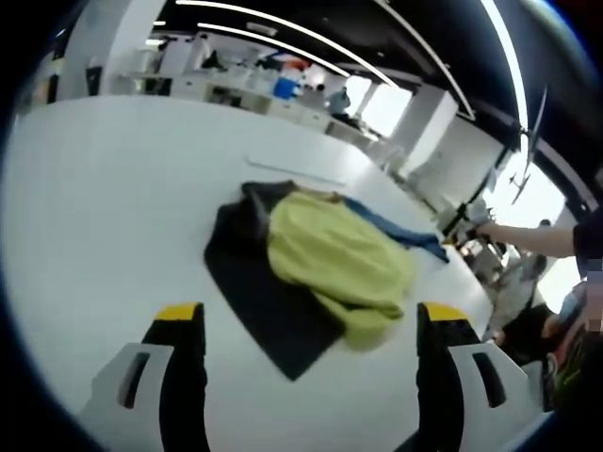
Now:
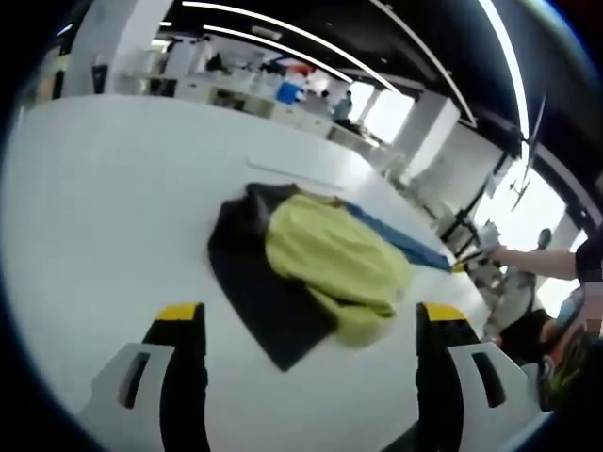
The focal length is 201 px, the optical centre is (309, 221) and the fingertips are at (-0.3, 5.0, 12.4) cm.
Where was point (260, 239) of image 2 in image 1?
[262, 242]
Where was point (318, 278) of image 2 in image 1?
[323, 281]
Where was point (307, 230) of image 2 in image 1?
[308, 229]
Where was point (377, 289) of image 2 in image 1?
[383, 290]
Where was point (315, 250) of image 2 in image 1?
[316, 250]
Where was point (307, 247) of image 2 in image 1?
[309, 247]
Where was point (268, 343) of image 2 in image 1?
[271, 347]
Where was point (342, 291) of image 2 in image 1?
[348, 294]
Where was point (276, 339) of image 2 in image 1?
[279, 343]
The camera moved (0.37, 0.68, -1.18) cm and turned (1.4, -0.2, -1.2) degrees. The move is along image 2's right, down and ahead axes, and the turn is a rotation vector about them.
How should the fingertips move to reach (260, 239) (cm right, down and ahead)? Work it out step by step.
Match in image 1: (262, 242)
Lens distortion: small
Without the rotation = (262, 242) rotated by (-1.4, 0.2, 1.2) degrees = (262, 246)
Parallax in y = 246 − 239 = 7 px, too small to triangulate
Estimated depth ≈ 25.2 cm
Right of the camera ≈ -6.3 cm
Down from the camera ≈ 2.3 cm
Offset = (right, down, depth) − fingertips = (-6.3, 2.3, 25.2) − (-0.3, 5.0, 12.4) = (-6.0, -2.7, 12.8) cm
Between the fingers? no
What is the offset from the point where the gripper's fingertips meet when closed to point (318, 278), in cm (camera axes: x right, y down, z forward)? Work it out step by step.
Match in image 1: (323, 281)
Lens distortion: small
Without the rotation = (323, 281) rotated by (-1.4, 0.2, 1.2) degrees = (322, 287)
Parallax in y = 287 − 278 = 9 px, too small to triangulate
Estimated depth ≈ 23.9 cm
Right of the camera ≈ 1.2 cm
Down from the camera ≈ 6.9 cm
Offset = (right, down, depth) − fingertips = (1.2, 6.9, 23.9) − (-0.3, 5.0, 12.4) = (1.5, 1.9, 11.5) cm
Between the fingers? no
